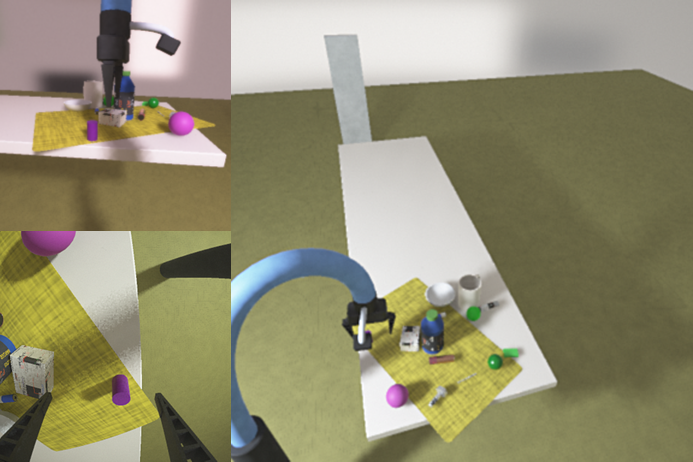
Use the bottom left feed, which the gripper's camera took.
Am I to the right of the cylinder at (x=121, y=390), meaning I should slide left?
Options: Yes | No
No

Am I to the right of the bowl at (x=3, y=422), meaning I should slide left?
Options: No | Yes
Yes

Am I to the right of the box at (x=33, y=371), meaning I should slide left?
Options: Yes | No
Yes

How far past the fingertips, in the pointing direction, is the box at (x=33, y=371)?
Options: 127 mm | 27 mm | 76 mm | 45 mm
45 mm

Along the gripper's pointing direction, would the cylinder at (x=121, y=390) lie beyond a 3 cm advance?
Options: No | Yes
Yes

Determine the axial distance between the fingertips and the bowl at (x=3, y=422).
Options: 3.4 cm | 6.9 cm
6.9 cm

